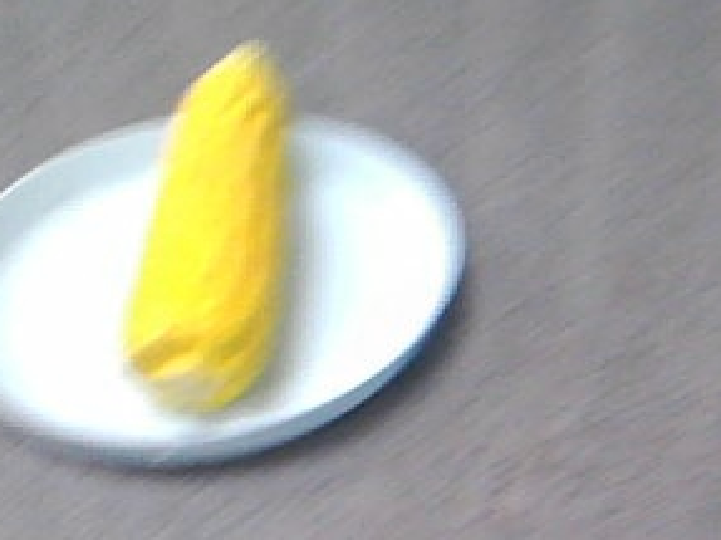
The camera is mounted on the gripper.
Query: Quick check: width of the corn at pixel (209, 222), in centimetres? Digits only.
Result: 4.7
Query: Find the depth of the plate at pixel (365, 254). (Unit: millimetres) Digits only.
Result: 483
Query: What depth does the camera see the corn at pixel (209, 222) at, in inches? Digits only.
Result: 16.7
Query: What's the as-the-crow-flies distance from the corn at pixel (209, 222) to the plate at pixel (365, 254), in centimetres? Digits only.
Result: 7.7
